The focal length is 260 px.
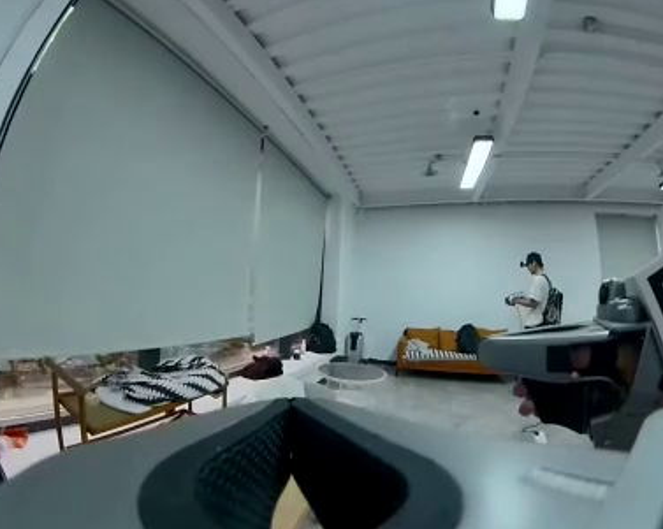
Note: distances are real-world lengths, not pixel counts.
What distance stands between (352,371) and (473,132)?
9.256ft

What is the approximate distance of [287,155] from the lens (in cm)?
268.1

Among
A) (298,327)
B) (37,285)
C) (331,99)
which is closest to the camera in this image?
(37,285)

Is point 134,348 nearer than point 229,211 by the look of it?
Yes

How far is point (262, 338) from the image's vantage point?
7.224ft

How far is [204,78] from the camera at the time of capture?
1471 mm

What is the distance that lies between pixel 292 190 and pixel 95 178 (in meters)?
2.052

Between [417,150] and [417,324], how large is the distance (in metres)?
2.613

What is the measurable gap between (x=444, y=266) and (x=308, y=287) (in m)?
2.350

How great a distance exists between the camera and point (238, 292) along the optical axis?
1902 millimetres

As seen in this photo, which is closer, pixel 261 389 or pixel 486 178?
pixel 261 389

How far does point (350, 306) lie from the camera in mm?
4302

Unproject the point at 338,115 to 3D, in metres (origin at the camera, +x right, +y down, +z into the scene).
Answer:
(0.107, -1.519, 2.525)

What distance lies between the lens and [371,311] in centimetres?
445.4

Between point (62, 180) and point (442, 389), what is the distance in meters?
3.973

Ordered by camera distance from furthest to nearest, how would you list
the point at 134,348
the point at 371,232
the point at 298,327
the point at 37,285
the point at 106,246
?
1. the point at 371,232
2. the point at 298,327
3. the point at 134,348
4. the point at 106,246
5. the point at 37,285

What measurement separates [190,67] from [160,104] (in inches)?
16.77

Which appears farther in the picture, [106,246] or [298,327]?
[298,327]

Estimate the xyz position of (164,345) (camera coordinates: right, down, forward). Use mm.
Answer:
(-910, 454, 1250)

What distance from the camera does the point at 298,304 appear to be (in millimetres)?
2956

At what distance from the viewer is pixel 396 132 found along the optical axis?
2816 millimetres

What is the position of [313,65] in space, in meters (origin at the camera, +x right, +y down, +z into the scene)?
(-0.091, -1.615, 1.878)

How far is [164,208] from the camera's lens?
1.261 metres
